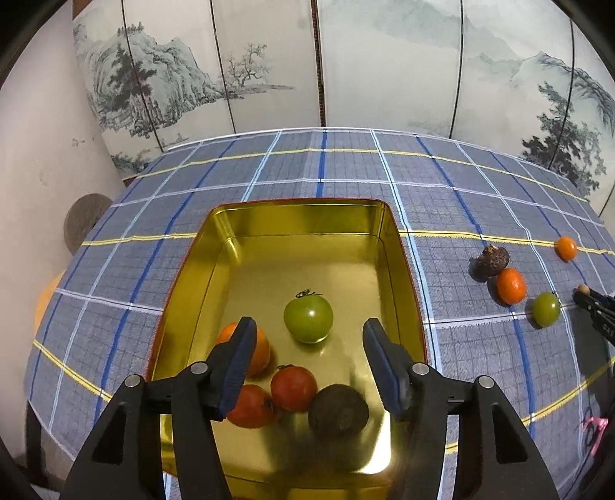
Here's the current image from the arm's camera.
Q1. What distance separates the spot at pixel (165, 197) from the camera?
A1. Around 34.8 centimetres.

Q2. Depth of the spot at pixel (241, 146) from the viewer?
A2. The spot at pixel (241, 146) sits about 44.8 centimetres away.

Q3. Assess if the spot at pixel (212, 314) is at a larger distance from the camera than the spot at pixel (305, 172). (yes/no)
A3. no

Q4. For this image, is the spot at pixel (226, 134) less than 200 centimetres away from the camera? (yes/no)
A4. yes

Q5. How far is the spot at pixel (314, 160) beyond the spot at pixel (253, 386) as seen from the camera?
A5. Something like 23.1 centimetres.

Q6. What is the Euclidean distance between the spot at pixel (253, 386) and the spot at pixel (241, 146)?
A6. That's roughly 46.0 centimetres.

